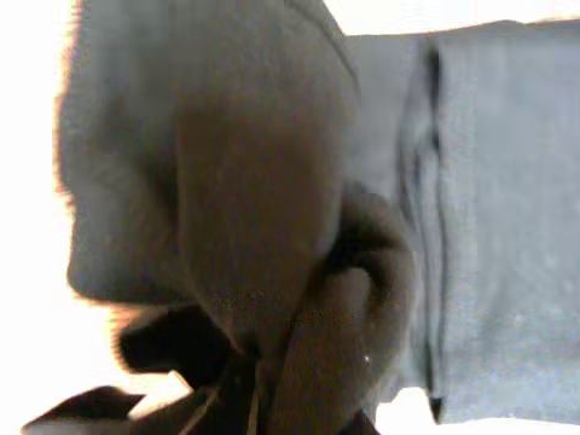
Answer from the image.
* **the point at (170, 45) range from camera:** 197 millimeters
* **the point at (458, 56) distance from lens:** 206 millimeters
* **the point at (438, 158) depth value:** 216 millimeters
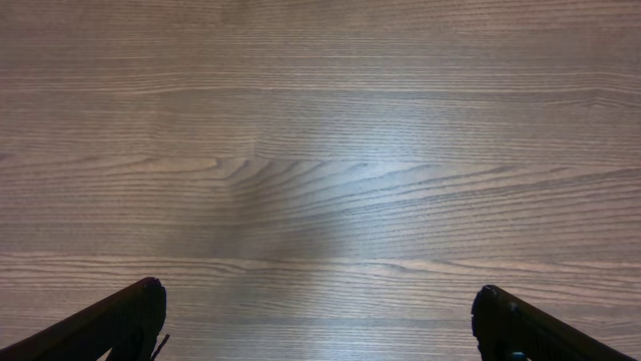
* **the point at (327, 203) range from camera:** 405 millimeters
* **the point at (164, 166) distance from lens:** 402 millimeters
* **the point at (490, 147) depth value:** 413 millimeters
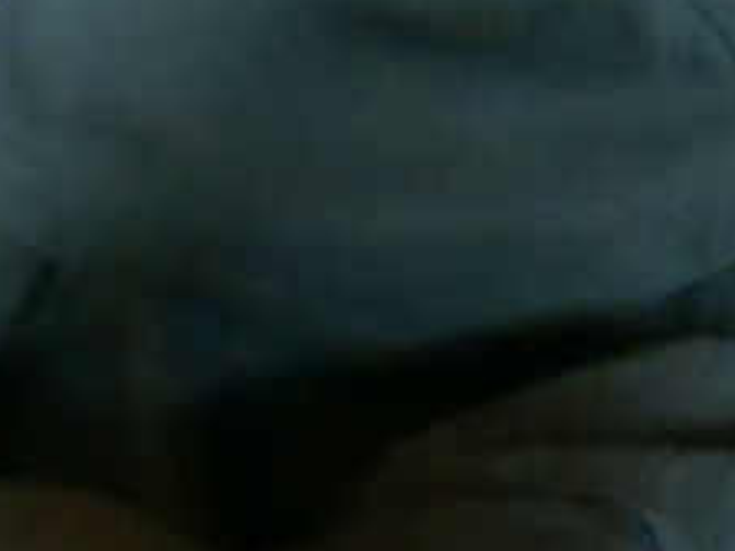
* **the point at (31, 280) range from camera:** 232 millimeters
* **the point at (506, 516) distance from lens:** 214 millimeters
* **the point at (693, 96) depth value:** 211 millimeters
